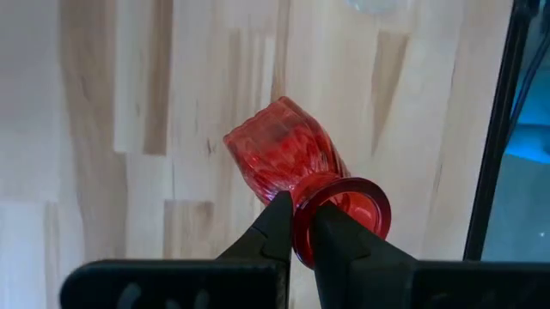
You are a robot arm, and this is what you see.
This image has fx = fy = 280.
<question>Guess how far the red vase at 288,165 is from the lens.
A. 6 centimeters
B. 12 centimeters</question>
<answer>B. 12 centimeters</answer>
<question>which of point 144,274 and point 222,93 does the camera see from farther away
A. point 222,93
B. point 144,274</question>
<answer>A. point 222,93</answer>
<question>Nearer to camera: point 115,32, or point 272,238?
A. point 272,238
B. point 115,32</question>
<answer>A. point 272,238</answer>
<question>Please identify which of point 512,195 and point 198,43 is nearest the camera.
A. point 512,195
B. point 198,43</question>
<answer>B. point 198,43</answer>
